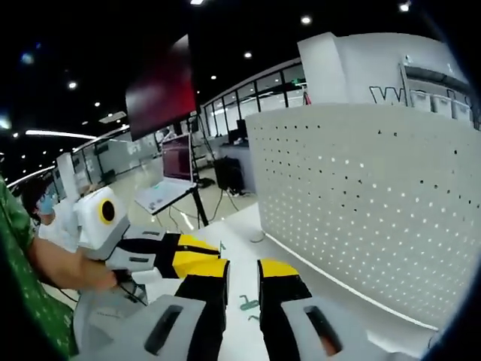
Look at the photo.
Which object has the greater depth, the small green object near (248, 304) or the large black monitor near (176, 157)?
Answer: the large black monitor
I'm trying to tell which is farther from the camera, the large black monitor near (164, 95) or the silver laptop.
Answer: the silver laptop
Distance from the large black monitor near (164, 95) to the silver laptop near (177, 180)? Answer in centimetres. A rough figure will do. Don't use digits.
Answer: forty-four centimetres
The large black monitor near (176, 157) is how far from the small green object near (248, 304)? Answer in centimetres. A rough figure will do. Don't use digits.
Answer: seventy-three centimetres
